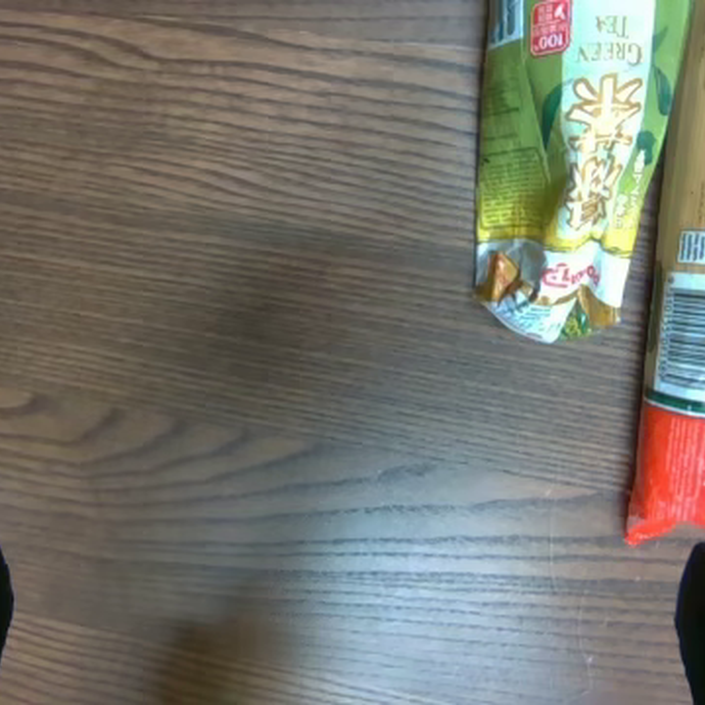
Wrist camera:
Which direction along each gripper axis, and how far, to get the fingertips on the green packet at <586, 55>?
7.5 cm right, 7.0 cm up, 13.5 cm forward

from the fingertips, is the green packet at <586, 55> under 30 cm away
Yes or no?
Yes

